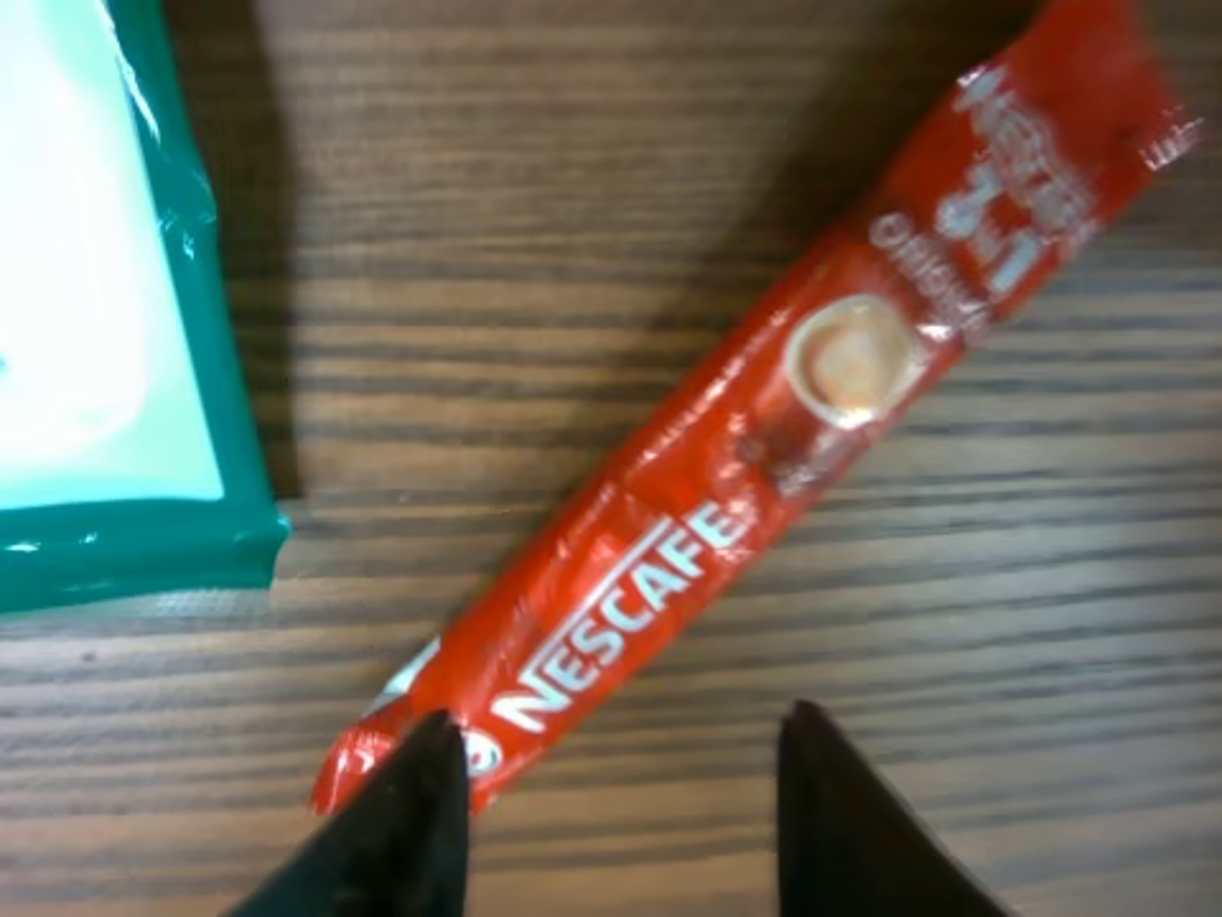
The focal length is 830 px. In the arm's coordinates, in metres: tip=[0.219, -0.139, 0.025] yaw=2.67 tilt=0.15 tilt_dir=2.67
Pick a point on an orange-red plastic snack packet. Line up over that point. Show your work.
Orange-red plastic snack packet: at (1057, 128)
Where the gripper would land: (593, 622)
Error right in the picture ~ 0.053 m
Error up in the picture ~ 0.065 m
Picture right, in the arm's axes = (cos(yaw), sin(yaw)) = (cos(2.67), sin(2.67)) = (-0.891, 0.454)
Picture up, in the arm's axes = (-sin(yaw), cos(yaw)) = (-0.454, -0.891)
Move = error right * picture right + error up * picture up = 0.053 * (-0.891, 0.454) + 0.065 * (-0.454, -0.891) = (-0.077, -0.034) m
New position = tip + move = (0.219, -0.139) + (-0.077, -0.034) = (0.142, -0.173) m
Length of the move = sqrt((-0.077)**2 + (-0.034)**2) = 0.084 m
Lined up before moving (within 0.02 m)? 0.084 >= 0.02, so no
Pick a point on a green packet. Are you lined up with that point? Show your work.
Green packet: at (39, 475)
Where the gripper would land: (593, 622)
Error right in the picture ~ -0.066 m
Error up in the picture ~ 0.026 m
Picture right, in the arm's axes = (cos(yaw), sin(yaw)) = (cos(2.67), sin(2.67)) = (-0.891, 0.454)
Picture up, in the arm's axes = (-sin(yaw), cos(yaw)) = (-0.454, -0.891)
Move = error right * picture right + error up * picture up = -0.066 * (-0.891, 0.454) + 0.026 * (-0.454, -0.891) = (0.047, -0.053) m
New position = tip + move = (0.219, -0.139) + (0.047, -0.053) = (0.266, -0.192) m
Length of the move = sqrt(0.047**2 + (-0.053)**2) = 0.071 m
Lined up (within 0.02 m)? 0.071 >= 0.02, so no
